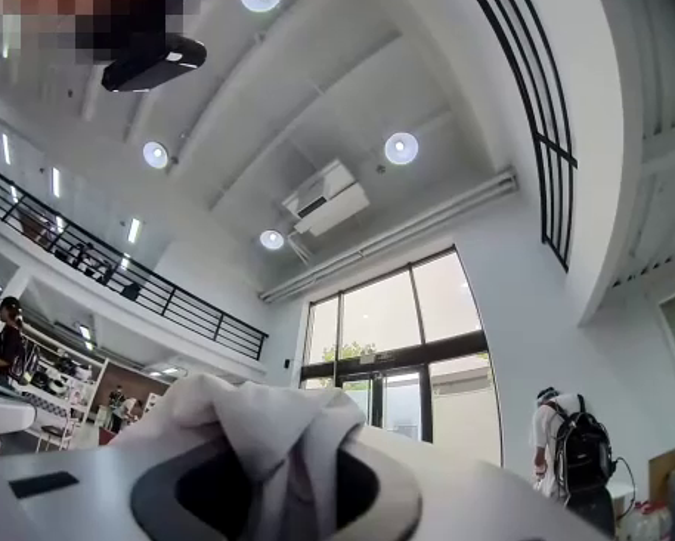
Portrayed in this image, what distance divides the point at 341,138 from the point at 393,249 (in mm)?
2359

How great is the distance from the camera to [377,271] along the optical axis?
4777mm

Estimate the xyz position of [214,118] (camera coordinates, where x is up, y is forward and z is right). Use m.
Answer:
(3.073, 3.593, -2.199)

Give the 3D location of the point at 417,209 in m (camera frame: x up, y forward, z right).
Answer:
(1.248, 4.556, 1.622)

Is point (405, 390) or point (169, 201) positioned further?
point (169, 201)

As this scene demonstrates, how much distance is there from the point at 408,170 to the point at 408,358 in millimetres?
3554

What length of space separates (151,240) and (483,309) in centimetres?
767.7

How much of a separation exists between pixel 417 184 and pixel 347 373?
4.041 metres

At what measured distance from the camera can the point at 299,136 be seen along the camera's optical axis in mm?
4090

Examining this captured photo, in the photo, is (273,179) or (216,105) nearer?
(216,105)

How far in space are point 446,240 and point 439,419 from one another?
9.822ft

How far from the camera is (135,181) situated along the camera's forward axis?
4.250m

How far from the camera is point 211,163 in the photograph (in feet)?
14.368

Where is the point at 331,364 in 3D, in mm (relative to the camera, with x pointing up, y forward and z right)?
(-1863, 4210, -72)

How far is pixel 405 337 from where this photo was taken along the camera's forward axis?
3.743 metres

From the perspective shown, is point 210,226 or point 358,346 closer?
point 358,346

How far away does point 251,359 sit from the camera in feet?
15.348

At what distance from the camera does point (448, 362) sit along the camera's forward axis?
315.3 cm

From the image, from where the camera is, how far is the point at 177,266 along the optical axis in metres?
4.501

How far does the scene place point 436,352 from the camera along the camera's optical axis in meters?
3.296

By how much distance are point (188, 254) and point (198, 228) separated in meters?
0.838
